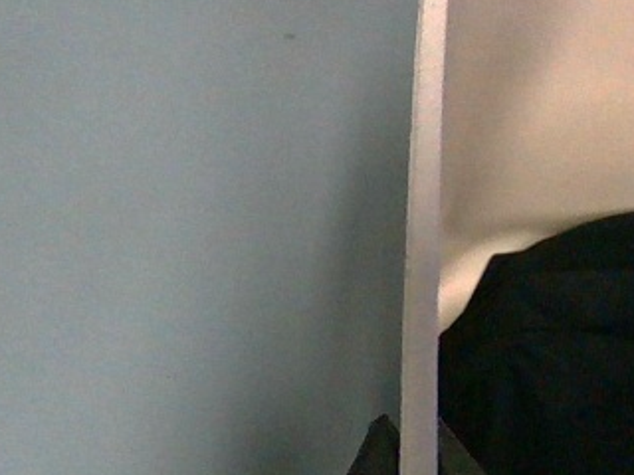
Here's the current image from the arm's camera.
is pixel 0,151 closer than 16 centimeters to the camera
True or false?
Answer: False
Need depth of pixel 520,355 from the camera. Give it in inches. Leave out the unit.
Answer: 10.3
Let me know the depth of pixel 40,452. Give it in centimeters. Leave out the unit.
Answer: 30.6
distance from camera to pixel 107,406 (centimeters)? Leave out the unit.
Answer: 31.2
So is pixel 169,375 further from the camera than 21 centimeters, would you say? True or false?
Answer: True
